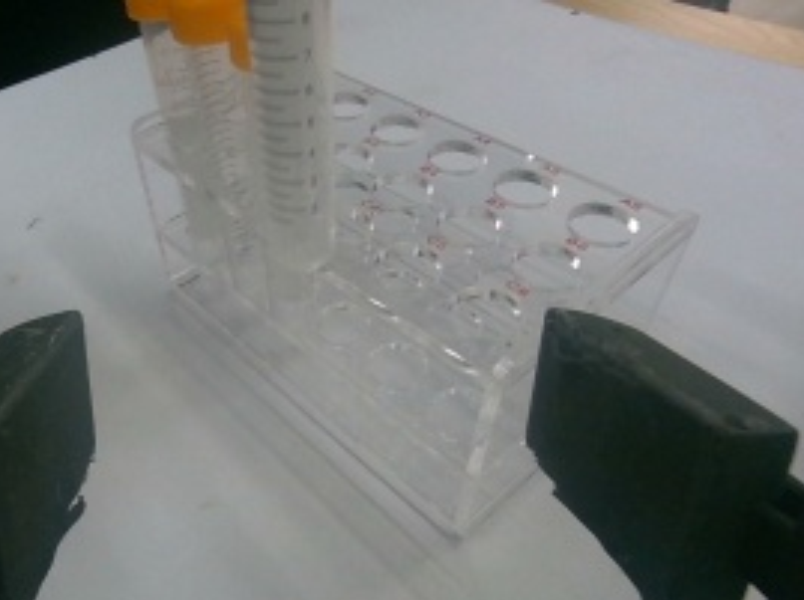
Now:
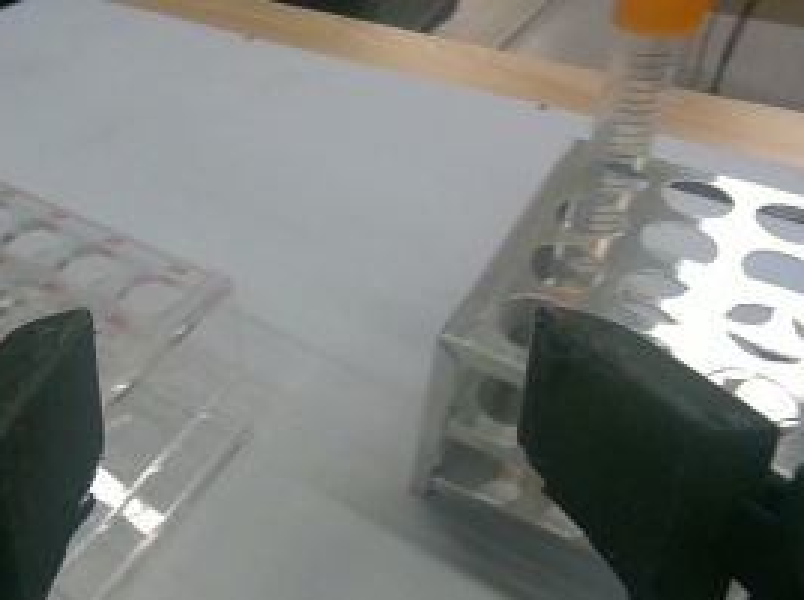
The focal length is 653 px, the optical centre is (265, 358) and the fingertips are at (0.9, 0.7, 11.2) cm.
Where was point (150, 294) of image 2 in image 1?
[602, 224]
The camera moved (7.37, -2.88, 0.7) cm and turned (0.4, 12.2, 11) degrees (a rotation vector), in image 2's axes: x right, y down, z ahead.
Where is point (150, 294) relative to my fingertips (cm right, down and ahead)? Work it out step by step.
Same point in image 1: (602, 224)
Lens distortion: small
With the camera's turn undone = (602, 224) rotated by (-0.4, -12.2, -11) degrees = (414, 194)
Disparity in x = 414 − 150 = 264 px
Pixels from centre = 414 − 265 = 149 px
Depth = (focal length × move right − pixels from centre × move ahead) ÷ disparity = (653 × 7.37 − 149 × 0.7) ÷ 264 = (4812.61 − 104.3) ÷ 264 = 4708.31 ÷ 264 = 17.8 cm
Right of the camera = (x − centre x) × depth ÷ focal length = (150 − 265) × 17.8 ÷ 653 = -3.1 cm
Down from the camera = (y − centre y) × depth ÷ focal length = (294 − 358) × 17.8 ÷ 653 = -1.7 cm
Offset = (right, down, depth) − fingertips = (-3.1, -1.7, 17.8) − (0.9, 0.7, 11.2) = (-4.0, -2.4, 6.6) cm
If I closed now, would that point be between the fingertips? no
